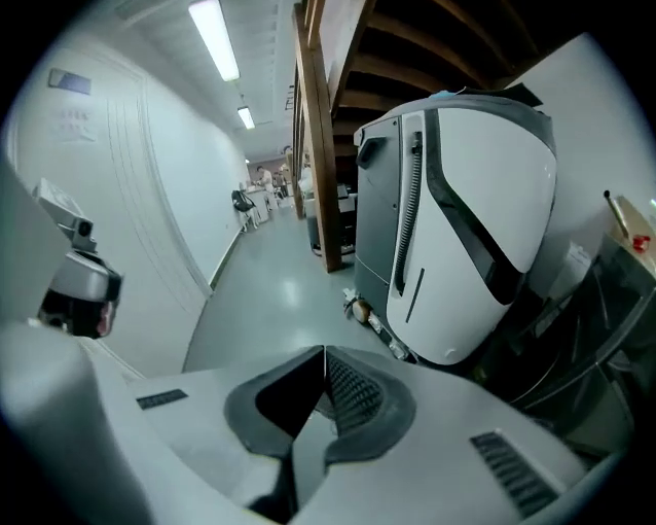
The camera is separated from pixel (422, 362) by 51 centimetres.
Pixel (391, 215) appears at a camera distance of 47 centimetres.
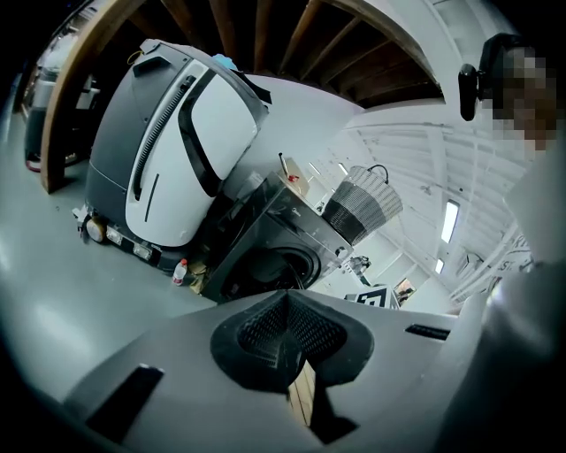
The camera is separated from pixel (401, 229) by 389 centimetres.
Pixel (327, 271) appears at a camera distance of 76 centimetres.
